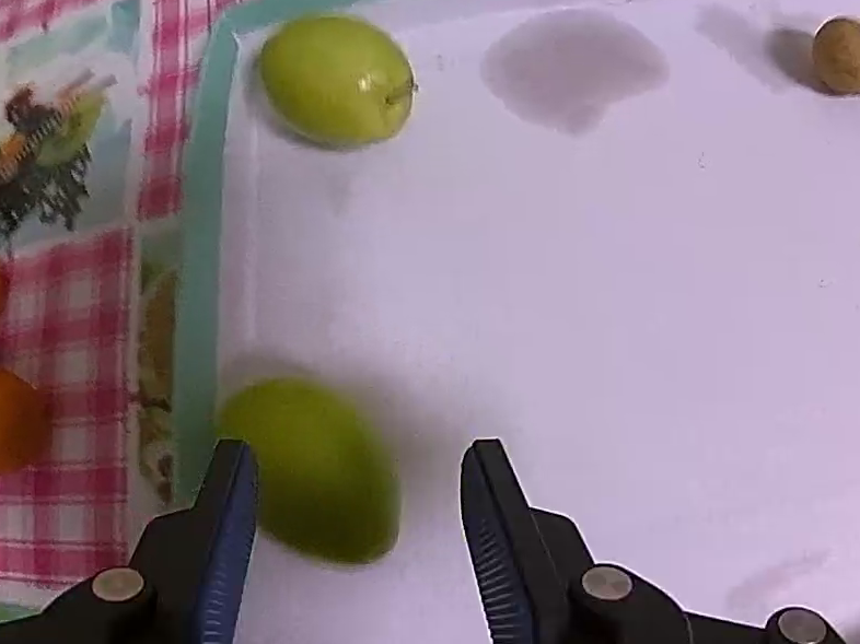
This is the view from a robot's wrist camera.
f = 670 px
6 cm of clearance, enough for the larger green fruit at 334,75? Answer yes or no.
Yes
What distance is there between the small brownish-yellow fruit at 845,50 and the white tray at 845,356?
9.2 cm
